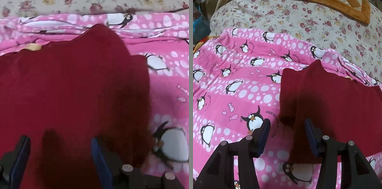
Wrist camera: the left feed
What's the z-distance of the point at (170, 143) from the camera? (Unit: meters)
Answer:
0.141 m, roughly.
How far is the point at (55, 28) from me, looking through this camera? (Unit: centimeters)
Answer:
I'd estimate 26.8 cm.
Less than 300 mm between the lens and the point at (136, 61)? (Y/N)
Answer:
Y
